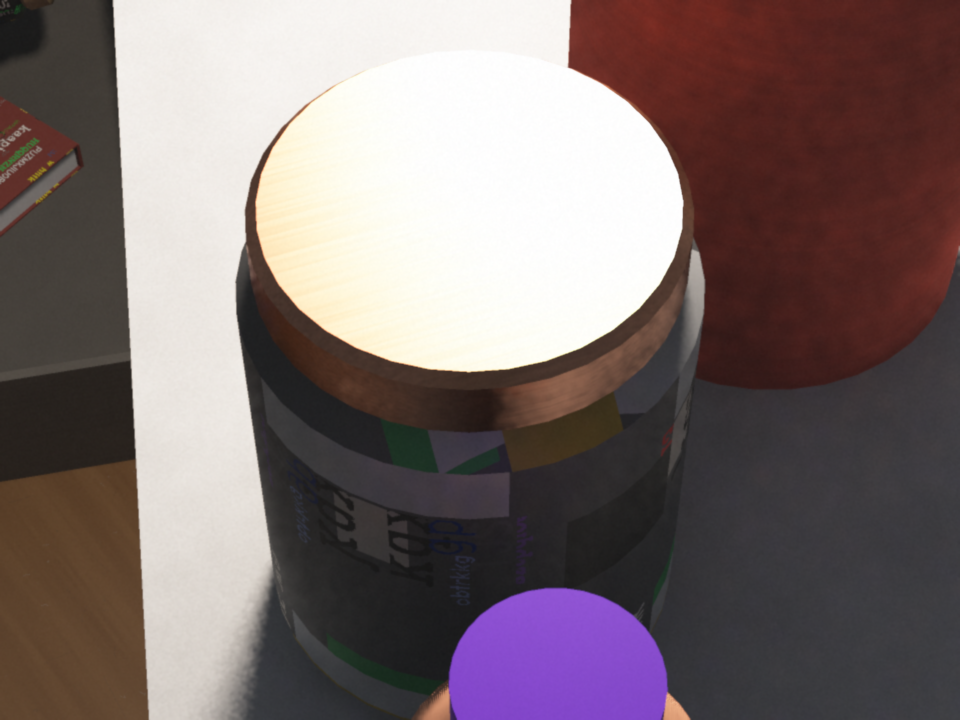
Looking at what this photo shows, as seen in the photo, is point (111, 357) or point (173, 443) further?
point (111, 357)

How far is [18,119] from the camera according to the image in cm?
113.8

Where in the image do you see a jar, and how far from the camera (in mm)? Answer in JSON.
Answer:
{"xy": [465, 356], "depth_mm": 328}

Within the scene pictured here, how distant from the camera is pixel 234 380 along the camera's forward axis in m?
0.463

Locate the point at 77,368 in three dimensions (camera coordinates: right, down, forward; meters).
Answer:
(-0.179, 0.004, 0.971)

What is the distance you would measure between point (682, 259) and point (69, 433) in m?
0.702

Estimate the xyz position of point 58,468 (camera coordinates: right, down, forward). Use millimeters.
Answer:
(-198, 51, 1025)

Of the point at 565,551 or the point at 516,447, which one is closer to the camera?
the point at 516,447

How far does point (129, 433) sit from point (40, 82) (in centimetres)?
25.7

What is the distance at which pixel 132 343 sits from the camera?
469mm

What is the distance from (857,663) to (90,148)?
0.798m

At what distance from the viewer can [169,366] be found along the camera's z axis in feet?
1.526

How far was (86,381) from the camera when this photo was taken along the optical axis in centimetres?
97.9

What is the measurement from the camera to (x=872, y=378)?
1.519 feet

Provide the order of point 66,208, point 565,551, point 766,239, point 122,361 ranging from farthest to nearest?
point 66,208
point 122,361
point 766,239
point 565,551

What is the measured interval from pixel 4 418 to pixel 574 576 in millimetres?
658

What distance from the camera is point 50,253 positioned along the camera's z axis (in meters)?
1.106

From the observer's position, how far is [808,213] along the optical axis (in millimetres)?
417
